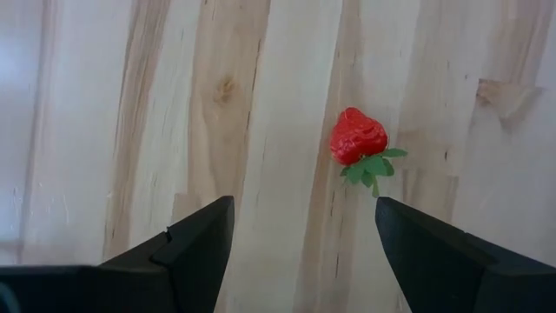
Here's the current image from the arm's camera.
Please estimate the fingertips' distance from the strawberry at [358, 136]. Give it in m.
0.063 m
